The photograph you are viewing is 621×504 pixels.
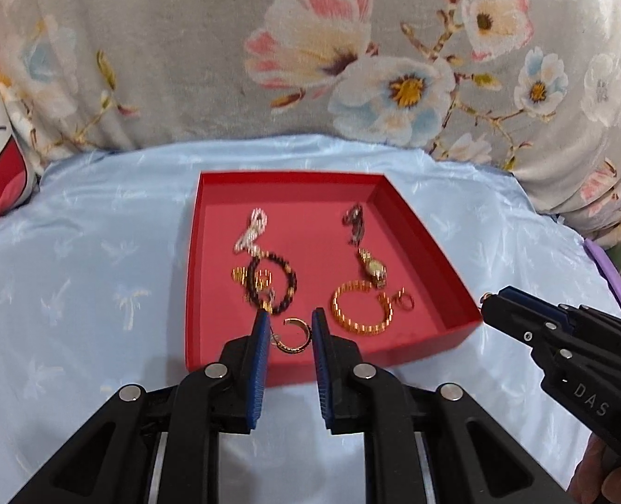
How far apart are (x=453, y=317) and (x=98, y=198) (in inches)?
17.59

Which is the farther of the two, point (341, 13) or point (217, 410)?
point (341, 13)

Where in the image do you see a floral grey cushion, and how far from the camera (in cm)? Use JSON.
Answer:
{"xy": [290, 56], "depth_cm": 33.6}

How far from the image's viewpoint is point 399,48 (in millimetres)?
334

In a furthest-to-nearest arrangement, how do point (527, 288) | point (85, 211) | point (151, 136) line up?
point (151, 136)
point (527, 288)
point (85, 211)

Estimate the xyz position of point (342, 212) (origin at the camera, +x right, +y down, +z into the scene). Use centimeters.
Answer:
(4.2, -5.1, 37.1)

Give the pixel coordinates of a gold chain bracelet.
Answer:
(359, 313)

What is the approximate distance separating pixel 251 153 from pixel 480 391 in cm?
43.0

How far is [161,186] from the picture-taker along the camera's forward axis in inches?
13.46

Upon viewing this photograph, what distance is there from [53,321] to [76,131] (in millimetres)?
354

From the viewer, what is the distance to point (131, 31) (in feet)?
0.804

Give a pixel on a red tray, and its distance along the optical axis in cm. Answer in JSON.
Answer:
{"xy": [429, 242], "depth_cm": 29.2}

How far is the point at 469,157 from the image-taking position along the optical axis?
522 mm

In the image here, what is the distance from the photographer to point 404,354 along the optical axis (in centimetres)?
20.6

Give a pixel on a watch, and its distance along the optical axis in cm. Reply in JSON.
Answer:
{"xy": [370, 265], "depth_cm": 29.2}

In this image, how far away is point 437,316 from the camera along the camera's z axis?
0.895 feet

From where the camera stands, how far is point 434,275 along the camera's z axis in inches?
11.16

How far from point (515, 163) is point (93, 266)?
0.796 m

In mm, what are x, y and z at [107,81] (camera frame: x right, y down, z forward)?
(-301, -256, 291)

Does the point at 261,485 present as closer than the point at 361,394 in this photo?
No

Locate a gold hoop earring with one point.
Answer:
(295, 339)

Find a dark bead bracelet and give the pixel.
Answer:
(273, 282)

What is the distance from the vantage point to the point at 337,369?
0.266 ft
